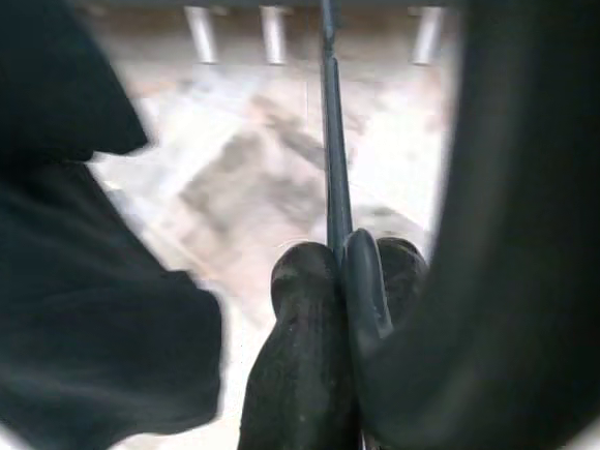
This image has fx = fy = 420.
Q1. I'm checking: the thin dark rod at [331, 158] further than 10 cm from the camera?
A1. Yes

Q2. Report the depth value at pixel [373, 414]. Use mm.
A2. 67 mm

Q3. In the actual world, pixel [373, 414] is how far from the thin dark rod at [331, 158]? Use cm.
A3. 7.9 cm

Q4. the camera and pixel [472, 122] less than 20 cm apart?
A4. Yes

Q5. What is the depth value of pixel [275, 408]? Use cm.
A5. 6.1 cm

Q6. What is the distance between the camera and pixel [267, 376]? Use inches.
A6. 2.6 in

